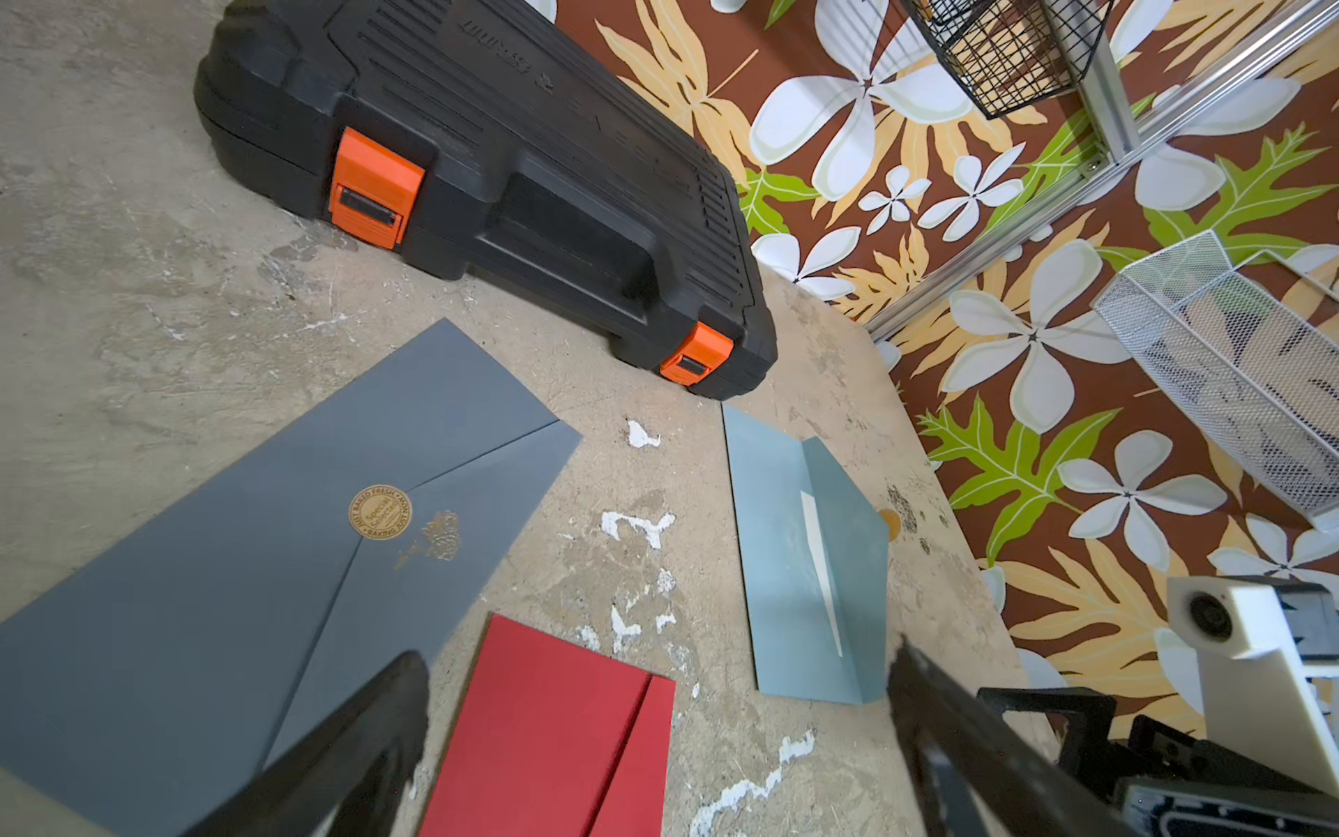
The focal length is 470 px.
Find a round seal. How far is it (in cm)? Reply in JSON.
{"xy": [379, 510], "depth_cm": 21.3}
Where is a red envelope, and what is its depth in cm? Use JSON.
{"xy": [555, 762], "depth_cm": 20.9}
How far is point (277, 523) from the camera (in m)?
0.189
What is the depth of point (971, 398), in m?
0.749
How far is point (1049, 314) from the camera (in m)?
0.687
